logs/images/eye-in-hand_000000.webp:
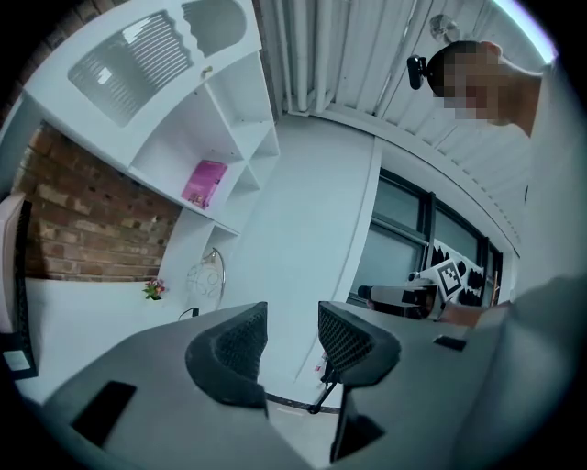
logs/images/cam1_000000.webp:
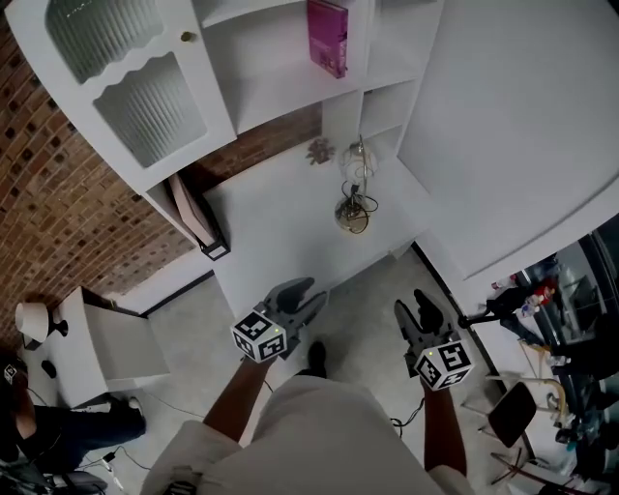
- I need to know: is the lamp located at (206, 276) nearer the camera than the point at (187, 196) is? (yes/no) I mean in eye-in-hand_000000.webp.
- yes
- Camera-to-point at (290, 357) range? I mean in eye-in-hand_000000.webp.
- 31.7 inches
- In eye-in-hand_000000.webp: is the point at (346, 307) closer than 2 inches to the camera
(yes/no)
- no
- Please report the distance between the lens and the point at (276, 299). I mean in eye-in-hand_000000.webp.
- 35.6 inches
